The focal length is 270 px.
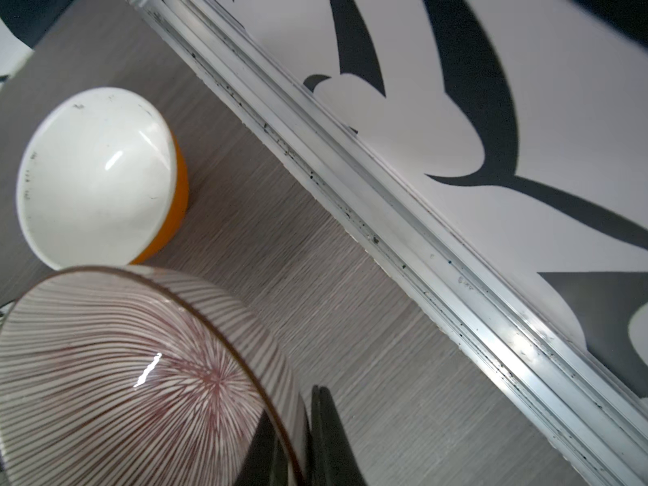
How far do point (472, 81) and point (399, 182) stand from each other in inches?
4.26

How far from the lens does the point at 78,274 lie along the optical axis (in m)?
0.078

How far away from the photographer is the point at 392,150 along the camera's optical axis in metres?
0.220

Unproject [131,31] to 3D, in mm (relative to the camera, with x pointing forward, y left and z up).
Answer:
(247, 184, 188)

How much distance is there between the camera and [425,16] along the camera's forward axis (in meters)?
0.125

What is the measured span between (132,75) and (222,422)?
11.21 inches

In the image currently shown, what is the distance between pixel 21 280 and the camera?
0.740ft

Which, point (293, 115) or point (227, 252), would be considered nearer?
point (227, 252)

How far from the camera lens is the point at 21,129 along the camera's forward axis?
9.74 inches

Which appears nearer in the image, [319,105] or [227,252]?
[227,252]

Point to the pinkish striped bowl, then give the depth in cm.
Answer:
[120,378], 10.6 cm

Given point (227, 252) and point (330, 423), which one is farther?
point (227, 252)

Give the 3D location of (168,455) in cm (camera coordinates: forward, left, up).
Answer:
(10.7, 6.4, -8.1)

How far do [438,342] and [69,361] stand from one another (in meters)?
0.200

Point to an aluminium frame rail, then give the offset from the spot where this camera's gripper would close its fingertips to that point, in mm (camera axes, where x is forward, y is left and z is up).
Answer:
(435, 235), offset (142, -99, 57)

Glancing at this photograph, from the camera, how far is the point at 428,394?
0.188 metres

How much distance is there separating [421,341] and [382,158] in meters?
0.138

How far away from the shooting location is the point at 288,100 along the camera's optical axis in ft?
0.822

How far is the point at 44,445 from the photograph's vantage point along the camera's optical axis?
9.2 cm
